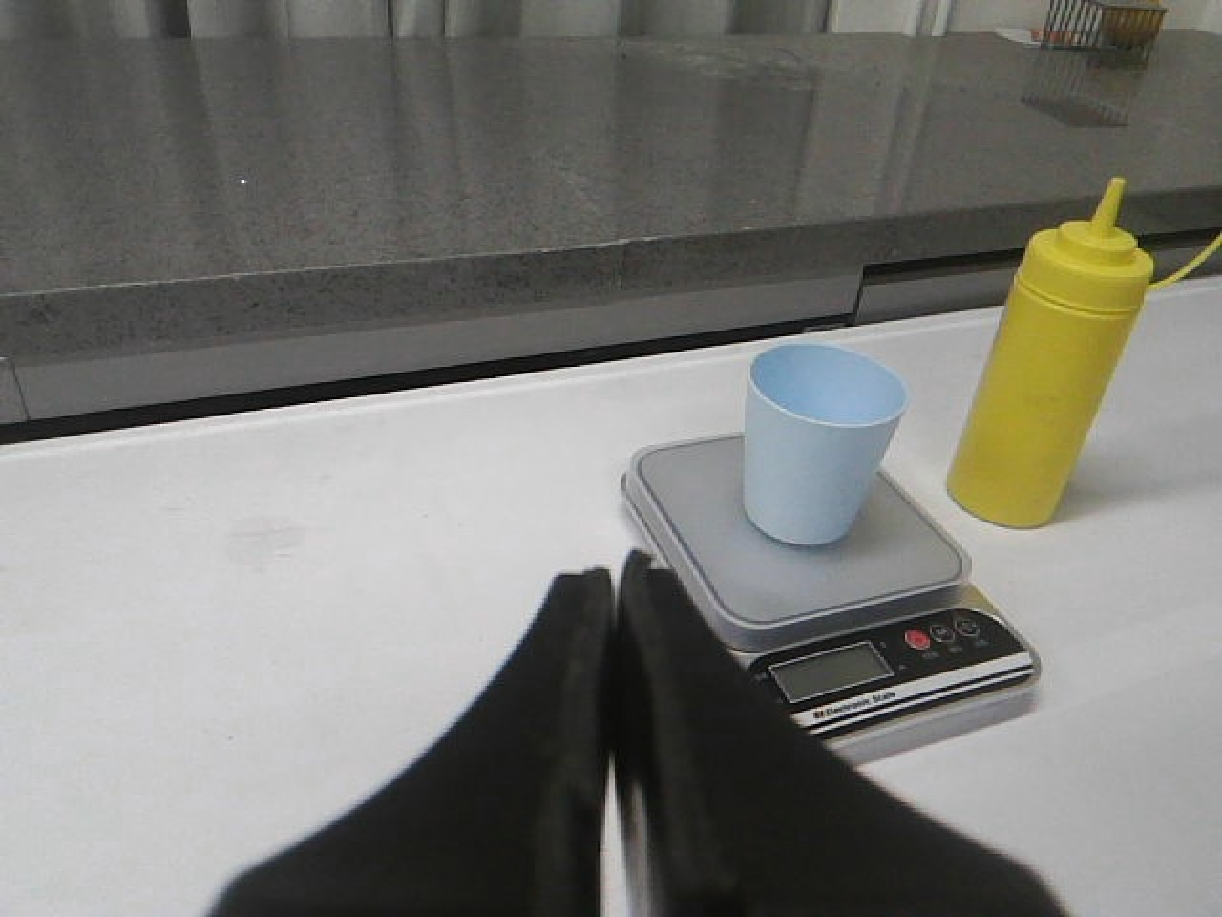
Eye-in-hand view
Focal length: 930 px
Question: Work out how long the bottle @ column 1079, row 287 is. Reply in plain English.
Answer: 0.198 m.

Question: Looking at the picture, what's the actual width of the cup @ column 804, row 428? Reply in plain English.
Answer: 0.067 m wide.

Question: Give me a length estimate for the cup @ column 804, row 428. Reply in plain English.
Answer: I'd guess 0.100 m.

